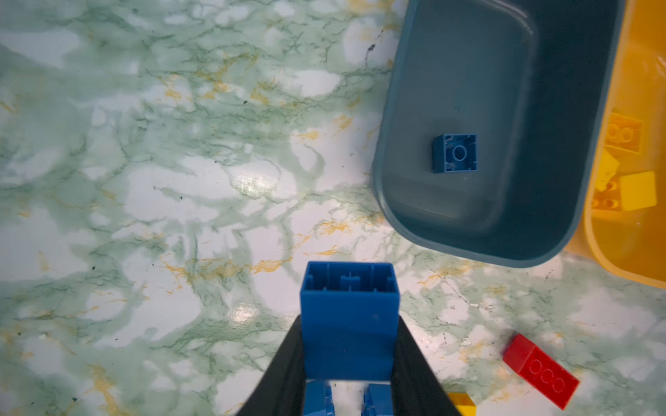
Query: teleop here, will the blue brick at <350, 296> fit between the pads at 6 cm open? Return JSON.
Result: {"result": true}
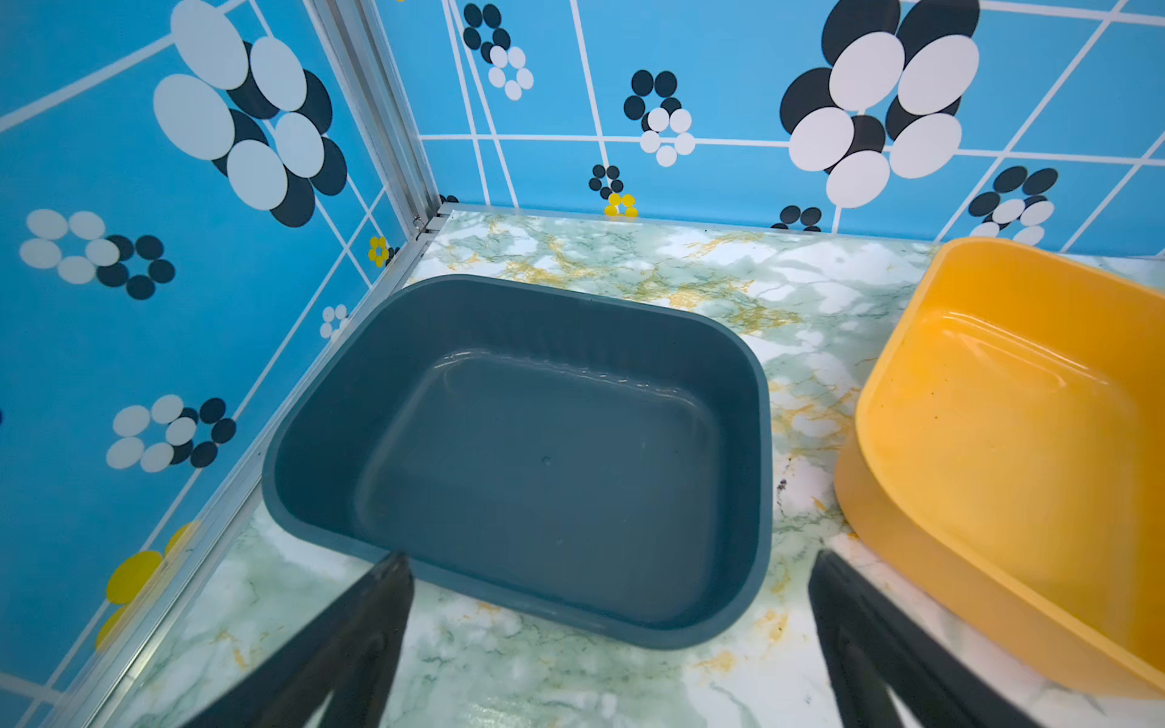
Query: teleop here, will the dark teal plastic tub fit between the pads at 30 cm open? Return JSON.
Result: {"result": true}
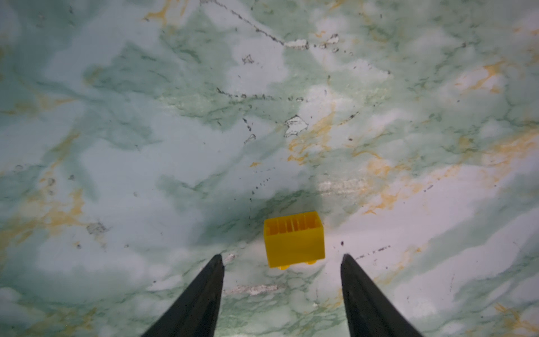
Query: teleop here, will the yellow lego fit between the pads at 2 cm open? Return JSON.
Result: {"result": false}
